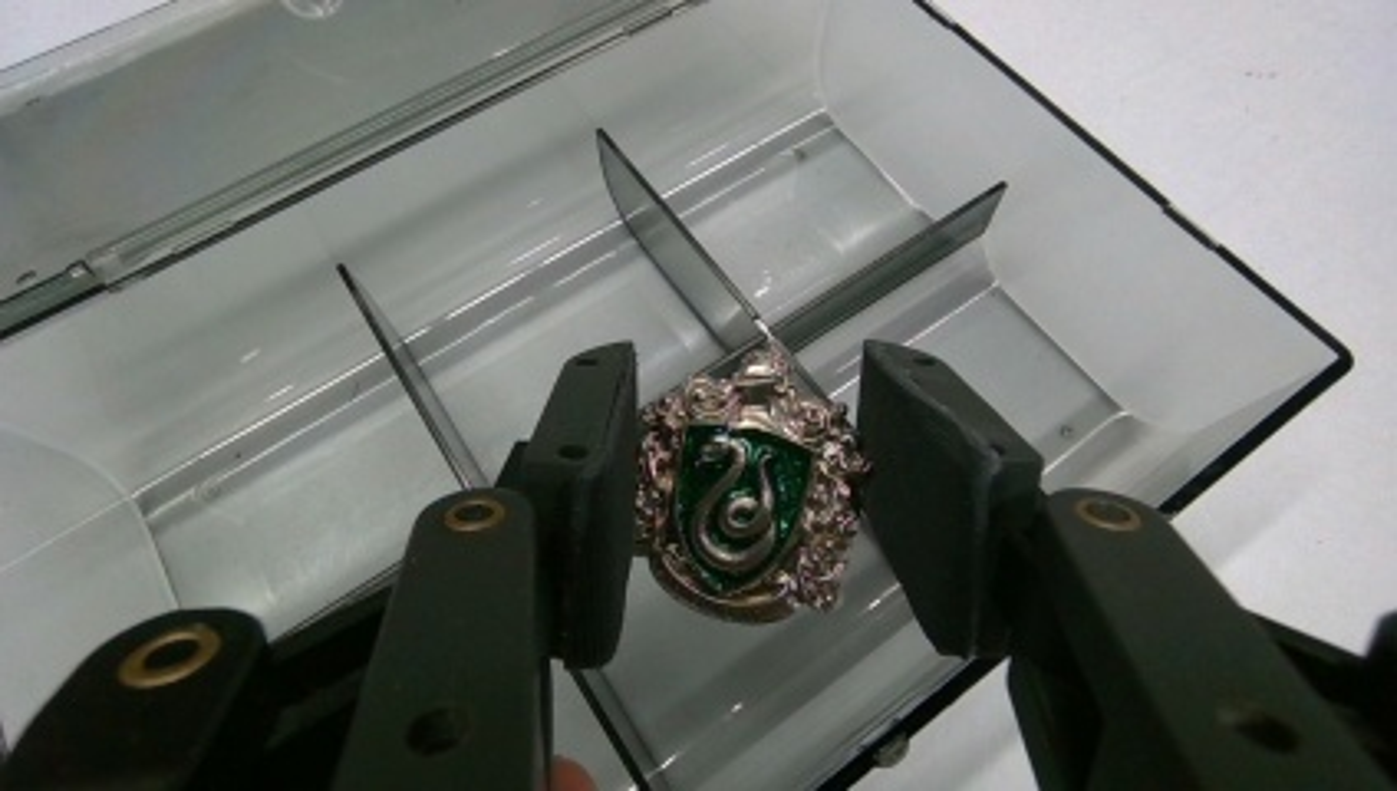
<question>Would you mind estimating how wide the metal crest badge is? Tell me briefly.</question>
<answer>1.1 in, roughly.</answer>
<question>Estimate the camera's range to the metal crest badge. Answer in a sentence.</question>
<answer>That's 3.5 in.</answer>
